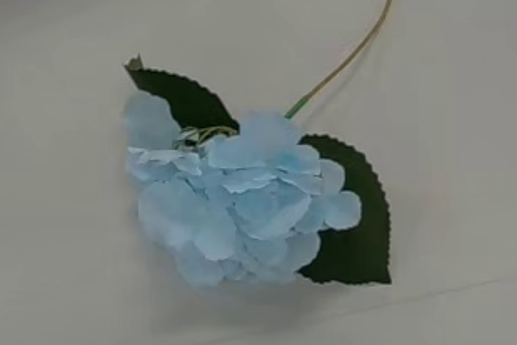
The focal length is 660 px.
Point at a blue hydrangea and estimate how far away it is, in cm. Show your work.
Pixel: (255, 202)
Endpoints: (141, 191), (343, 183)
Size in pixels = √((343 − 141)² + (191 − 183)²) = 202 px
Real size ≈ 12.1 cm
Depth = focal length × real size / size in pixels = 660 × 12.1 / 202 = 39.5 cm
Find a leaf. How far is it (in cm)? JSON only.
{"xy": [367, 250], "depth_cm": 40.0}
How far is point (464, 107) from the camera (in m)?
0.467
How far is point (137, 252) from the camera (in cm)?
44.8
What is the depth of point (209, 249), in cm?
38.2
